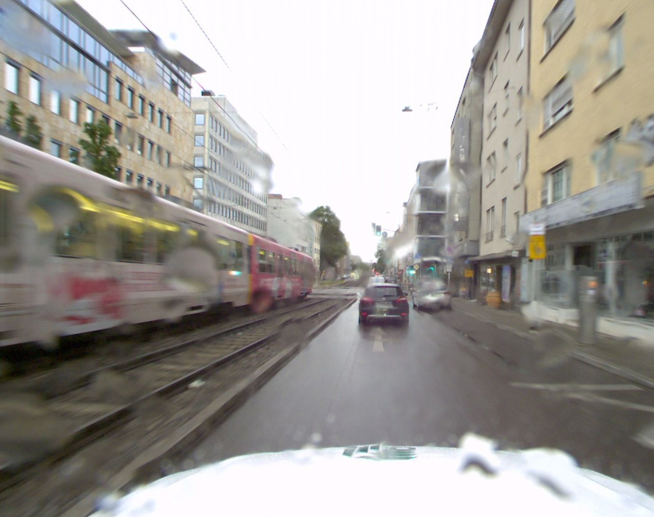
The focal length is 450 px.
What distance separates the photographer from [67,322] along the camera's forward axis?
8120 millimetres

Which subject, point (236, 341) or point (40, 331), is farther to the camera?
point (236, 341)

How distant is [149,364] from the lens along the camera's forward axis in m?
8.54

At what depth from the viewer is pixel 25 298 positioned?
7.16 metres

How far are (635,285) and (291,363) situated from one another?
32.9 feet

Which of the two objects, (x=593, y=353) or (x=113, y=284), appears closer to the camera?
(x=593, y=353)

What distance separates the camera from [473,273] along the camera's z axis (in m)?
31.5

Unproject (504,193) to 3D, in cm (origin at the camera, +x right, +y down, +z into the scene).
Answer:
(937, -334, 2255)

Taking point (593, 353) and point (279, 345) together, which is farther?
point (279, 345)

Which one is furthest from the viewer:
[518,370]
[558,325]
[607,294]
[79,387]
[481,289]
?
[481,289]

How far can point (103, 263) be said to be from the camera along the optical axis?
29.8 feet

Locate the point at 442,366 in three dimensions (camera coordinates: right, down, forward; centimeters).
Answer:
(209, 190, 766)

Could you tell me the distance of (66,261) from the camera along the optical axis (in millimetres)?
8089

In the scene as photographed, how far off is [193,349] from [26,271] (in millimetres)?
3863

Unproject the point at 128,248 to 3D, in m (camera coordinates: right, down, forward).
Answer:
(-4.05, -0.19, 9.80)

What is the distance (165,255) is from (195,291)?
6.80 feet

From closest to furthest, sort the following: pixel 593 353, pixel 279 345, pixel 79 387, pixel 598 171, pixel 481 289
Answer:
pixel 79 387, pixel 593 353, pixel 279 345, pixel 598 171, pixel 481 289

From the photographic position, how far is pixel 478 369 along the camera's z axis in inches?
296

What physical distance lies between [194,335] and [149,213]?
12.5 feet

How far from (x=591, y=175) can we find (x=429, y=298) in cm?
1165

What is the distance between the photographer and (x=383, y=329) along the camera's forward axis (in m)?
14.5

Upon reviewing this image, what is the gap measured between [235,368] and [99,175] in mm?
4583

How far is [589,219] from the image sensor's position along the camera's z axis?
11193 mm
